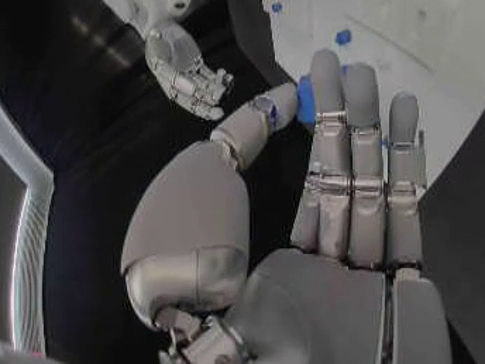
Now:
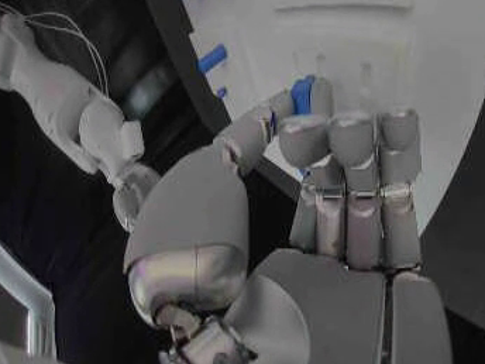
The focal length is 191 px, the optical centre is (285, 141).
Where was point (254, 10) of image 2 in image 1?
out of view
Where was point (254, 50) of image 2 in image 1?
out of view
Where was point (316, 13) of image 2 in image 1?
out of view
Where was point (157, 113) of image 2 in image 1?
[192, 22]
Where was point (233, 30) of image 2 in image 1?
out of view
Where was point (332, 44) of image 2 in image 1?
out of view
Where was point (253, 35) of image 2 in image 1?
out of view
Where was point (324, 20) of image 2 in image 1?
out of view
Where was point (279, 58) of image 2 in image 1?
out of view
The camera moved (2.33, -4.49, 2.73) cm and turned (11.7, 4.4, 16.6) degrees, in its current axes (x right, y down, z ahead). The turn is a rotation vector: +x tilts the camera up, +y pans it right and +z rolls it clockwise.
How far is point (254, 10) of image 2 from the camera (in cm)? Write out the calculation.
In image 1: out of view, so can't triangulate
Depth by eye ≈ 17.3 cm
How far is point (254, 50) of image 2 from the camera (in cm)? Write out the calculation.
In image 1: out of view, so can't triangulate
Depth by eye ≈ 20.9 cm
